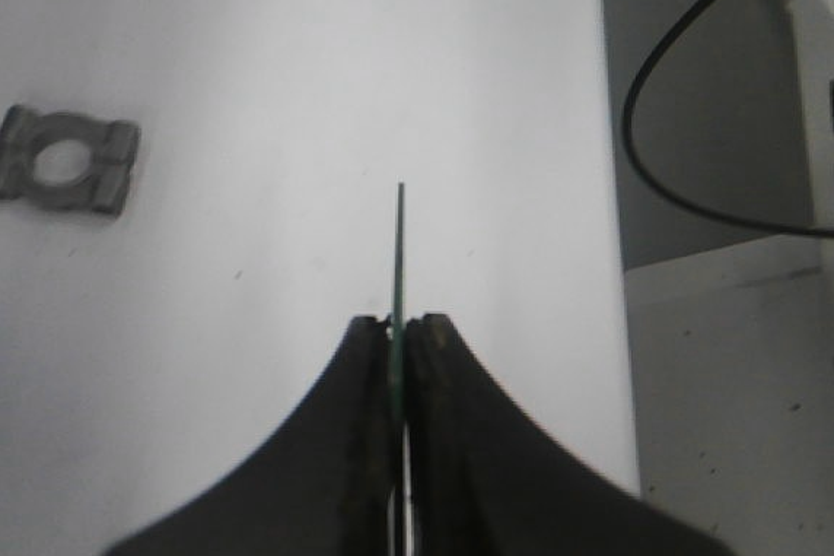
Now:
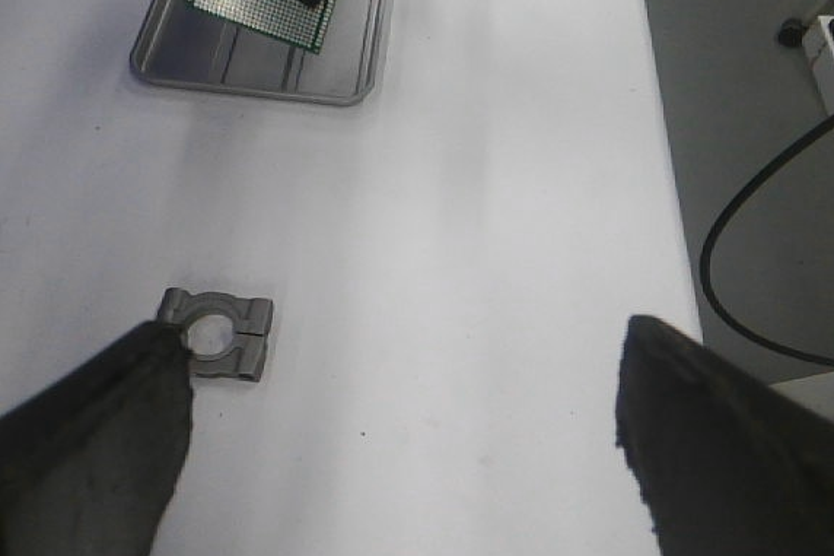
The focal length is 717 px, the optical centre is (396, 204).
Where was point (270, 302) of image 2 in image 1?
[135, 127]
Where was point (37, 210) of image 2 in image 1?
out of view
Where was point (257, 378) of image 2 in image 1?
[117, 211]
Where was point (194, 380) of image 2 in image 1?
[41, 213]
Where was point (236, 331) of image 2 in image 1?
[94, 159]
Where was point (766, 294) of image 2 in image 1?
[686, 174]
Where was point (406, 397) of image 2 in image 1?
[290, 237]
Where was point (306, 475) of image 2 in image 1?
[172, 314]
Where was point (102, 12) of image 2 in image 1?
out of view
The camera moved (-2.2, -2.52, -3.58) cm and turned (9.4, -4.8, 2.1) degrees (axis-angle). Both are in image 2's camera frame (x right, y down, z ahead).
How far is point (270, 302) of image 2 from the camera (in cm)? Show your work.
Match in image 1: (135, 127)
Lens distortion: small
Without the rotation = (135, 127) rotated by (-9.4, 4.8, -2.1) degrees = (202, 254)
Disparity in x = 202 - 270 = -68 px
Pixels from centre = 202 - 396 = -194 px
Depth = (focal length * move right - pixels from centre * move ahead) / disparity = (717 * (-2.2) - (-194) * (-3.58)) / (-68) = (-1577.4 - 694.52) / (-68) = -2271.92 / (-68) = 33.4 cm
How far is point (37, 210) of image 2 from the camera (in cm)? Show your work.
Match in image 1: out of view, so can't triangulate
Depth: about 35.9 cm
